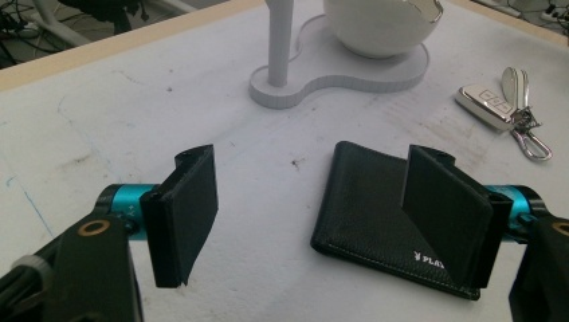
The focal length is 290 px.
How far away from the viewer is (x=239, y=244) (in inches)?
8.00

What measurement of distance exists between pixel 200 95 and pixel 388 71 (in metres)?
0.213

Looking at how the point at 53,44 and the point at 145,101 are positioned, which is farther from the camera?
the point at 53,44

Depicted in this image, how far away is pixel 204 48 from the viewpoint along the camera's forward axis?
1.160ft

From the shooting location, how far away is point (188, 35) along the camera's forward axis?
14.55 inches

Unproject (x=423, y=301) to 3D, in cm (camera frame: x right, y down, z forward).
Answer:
(9.2, 9.3, 19.1)

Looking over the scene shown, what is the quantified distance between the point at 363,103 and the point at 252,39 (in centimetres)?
17.0

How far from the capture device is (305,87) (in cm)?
30.7

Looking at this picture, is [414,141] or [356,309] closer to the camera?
[356,309]

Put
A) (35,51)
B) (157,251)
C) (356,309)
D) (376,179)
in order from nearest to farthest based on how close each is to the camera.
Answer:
1. (157,251)
2. (356,309)
3. (376,179)
4. (35,51)

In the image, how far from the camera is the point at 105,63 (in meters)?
0.319

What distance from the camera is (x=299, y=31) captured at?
0.377 meters

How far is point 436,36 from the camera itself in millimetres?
434

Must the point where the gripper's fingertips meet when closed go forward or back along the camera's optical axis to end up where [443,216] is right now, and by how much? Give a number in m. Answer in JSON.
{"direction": "back", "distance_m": 0.026}

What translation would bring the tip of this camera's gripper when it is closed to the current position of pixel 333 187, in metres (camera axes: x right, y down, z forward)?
(0.028, 0.018, 0.112)

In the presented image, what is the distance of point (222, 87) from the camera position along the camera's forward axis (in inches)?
12.16

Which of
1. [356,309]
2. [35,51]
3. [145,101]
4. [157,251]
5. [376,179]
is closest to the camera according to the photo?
[157,251]

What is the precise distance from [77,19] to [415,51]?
5.847 ft

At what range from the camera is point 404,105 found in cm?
32.0

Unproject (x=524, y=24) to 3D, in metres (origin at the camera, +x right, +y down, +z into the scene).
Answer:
(0.438, -0.250, 0.530)

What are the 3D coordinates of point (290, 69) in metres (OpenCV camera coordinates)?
(0.006, -0.102, 0.323)

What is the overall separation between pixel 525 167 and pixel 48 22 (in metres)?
1.850

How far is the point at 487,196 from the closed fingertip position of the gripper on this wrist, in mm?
57

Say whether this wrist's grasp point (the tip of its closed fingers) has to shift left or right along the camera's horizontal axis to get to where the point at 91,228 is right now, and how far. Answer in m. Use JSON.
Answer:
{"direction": "left", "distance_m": 0.054}

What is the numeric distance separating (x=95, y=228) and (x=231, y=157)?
0.612 feet

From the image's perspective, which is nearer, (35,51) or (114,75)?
(114,75)

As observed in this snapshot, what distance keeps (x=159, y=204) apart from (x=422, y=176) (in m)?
0.081
